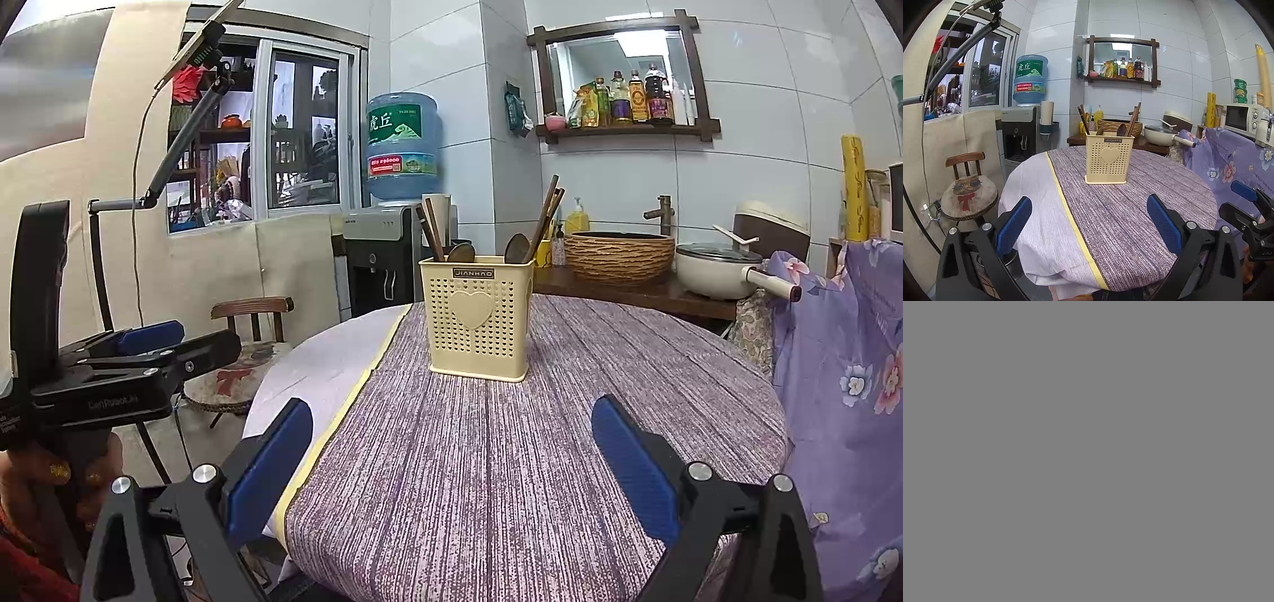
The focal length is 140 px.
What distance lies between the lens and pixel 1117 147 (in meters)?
0.402

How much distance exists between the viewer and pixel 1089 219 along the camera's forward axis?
0.940 ft

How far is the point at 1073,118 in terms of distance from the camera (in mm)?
1184

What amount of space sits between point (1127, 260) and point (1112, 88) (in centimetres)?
143.2

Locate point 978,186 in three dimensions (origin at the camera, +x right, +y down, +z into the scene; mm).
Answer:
(-524, 146, 511)

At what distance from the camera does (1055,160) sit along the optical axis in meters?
0.600

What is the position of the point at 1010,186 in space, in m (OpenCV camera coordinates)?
(-0.240, 0.096, 0.379)

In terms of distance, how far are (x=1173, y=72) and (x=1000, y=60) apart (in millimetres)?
1647

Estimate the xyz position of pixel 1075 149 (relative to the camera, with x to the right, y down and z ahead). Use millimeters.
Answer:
(-72, -35, 786)

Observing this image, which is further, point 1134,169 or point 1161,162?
point 1161,162

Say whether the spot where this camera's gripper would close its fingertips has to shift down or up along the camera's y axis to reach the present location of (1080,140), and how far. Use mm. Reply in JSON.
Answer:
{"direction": "up", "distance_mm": 153}

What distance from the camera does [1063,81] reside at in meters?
1.017

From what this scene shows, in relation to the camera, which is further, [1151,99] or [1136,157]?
[1151,99]

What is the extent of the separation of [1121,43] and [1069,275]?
171.6 centimetres

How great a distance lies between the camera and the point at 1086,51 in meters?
1.228

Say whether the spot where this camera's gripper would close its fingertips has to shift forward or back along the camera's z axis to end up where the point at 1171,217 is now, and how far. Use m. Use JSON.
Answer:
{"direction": "back", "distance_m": 0.062}

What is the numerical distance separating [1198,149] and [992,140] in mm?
1533

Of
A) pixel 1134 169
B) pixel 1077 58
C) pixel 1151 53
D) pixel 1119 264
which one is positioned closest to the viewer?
pixel 1119 264

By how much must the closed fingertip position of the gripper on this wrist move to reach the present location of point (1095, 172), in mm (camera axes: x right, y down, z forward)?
(20, 17, 298)

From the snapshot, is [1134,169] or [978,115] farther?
[978,115]

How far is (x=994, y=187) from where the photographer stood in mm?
551

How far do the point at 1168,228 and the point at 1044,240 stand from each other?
0.760 ft

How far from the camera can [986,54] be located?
673 mm

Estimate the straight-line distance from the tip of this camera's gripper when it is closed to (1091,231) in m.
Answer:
0.170

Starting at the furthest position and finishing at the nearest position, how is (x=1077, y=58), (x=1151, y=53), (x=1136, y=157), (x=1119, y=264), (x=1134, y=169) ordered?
1. (x=1151, y=53)
2. (x=1077, y=58)
3. (x=1136, y=157)
4. (x=1134, y=169)
5. (x=1119, y=264)

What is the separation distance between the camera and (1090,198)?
0.366 metres

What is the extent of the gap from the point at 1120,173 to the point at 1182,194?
0.224 m
